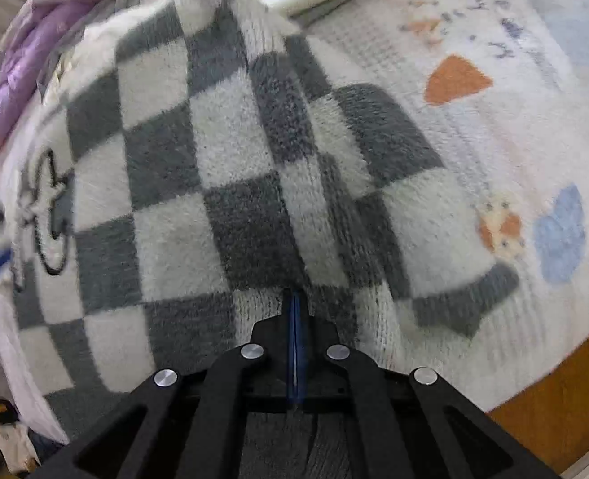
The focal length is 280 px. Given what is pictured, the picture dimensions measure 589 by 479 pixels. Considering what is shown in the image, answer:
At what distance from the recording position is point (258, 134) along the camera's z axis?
0.391ft

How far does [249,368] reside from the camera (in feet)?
0.244

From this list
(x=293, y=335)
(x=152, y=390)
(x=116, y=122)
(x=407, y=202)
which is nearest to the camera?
(x=152, y=390)

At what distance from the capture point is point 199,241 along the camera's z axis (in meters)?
0.128

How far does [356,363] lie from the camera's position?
7.5 cm

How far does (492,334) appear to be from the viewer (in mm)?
119

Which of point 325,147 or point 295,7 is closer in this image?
point 325,147

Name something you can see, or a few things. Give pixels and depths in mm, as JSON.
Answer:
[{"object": "patterned bedsheet", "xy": [518, 125], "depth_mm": 118}]

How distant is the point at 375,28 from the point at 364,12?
22 mm

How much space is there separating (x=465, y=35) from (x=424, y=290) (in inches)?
7.07

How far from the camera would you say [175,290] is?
5.04 inches

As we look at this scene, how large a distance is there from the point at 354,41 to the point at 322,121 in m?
0.096

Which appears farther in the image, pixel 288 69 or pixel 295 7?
pixel 295 7

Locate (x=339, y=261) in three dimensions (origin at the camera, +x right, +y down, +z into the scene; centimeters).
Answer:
(1.9, 0.9, 11.5)

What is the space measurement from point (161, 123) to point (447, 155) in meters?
0.163

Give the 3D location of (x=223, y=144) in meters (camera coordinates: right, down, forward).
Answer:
(-0.034, -0.045, 0.124)

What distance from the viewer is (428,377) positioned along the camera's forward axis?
6.8 centimetres

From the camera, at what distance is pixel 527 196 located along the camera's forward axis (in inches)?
4.53
